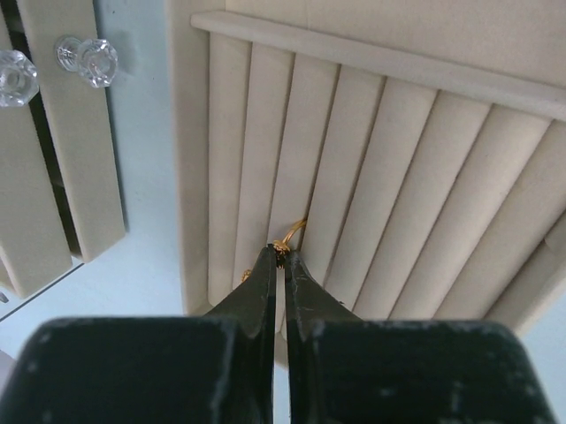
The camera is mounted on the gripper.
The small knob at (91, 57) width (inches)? Roughly 0.6 in.
